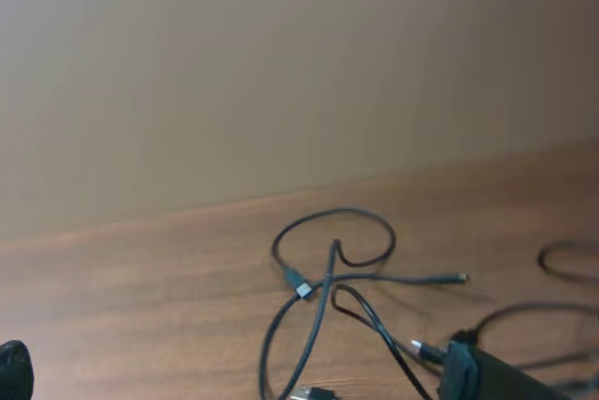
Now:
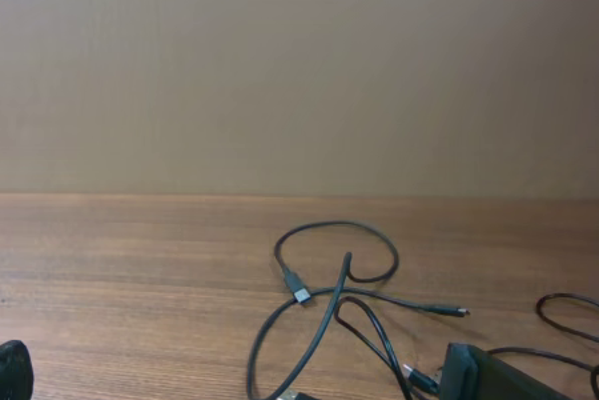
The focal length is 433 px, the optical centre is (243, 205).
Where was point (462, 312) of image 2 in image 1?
[463, 278]
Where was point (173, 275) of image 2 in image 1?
[176, 293]
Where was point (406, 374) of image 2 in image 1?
[414, 351]
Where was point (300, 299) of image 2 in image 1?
[302, 294]
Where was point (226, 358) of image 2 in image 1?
[237, 366]
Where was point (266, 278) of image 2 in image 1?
[267, 279]
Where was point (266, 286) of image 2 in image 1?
[268, 287]
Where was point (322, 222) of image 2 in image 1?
[316, 213]
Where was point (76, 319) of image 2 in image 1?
[87, 354]
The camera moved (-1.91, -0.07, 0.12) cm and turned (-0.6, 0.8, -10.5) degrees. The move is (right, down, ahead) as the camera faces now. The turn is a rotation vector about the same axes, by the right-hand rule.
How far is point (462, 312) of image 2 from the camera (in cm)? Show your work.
Same point in image 1: (463, 278)
Lens distortion: small
Without the rotation = (463, 278) rotated by (0.6, -0.8, 10.5) degrees = (439, 311)
Shift in x = 439 - 462 = -23 px
Pixels from centre = 439 - 243 = 196 px
Depth = (focal length * move right - pixels from centre * move ahead) / shift = (433 * (-1.91) - 196 * 0.12) / (-23) = (-827.03 - 23.52) / (-23) = -850.55 / (-23) = 37.0 cm
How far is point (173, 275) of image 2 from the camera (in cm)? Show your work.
Same point in image 1: (176, 293)
Lens distortion: small
Without the rotation = (176, 293) rotated by (0.6, -0.8, 10.5) degrees = (155, 274)
Shift in x = 155 - 173 = -18 px
Pixels from centre = 155 - 243 = -88 px
Depth = (focal length * move right - pixels from centre * move ahead) / shift = (433 * (-1.91) - (-88) * 0.12) / (-18) = (-827.03 - (-10.56)) / (-18) = -816.47 / (-18) = 45.4 cm
